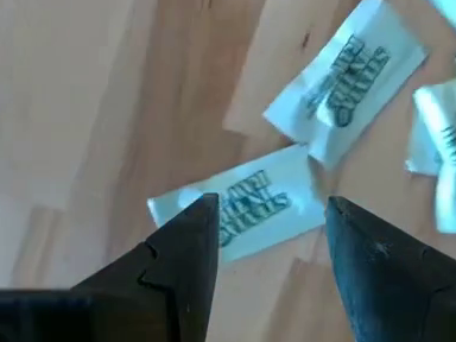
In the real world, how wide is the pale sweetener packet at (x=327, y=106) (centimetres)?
The pale sweetener packet at (x=327, y=106) has a width of 3.3 cm.
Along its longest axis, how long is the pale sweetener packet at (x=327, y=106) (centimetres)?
Measured end to end, the pale sweetener packet at (x=327, y=106) is approximately 6.0 cm.
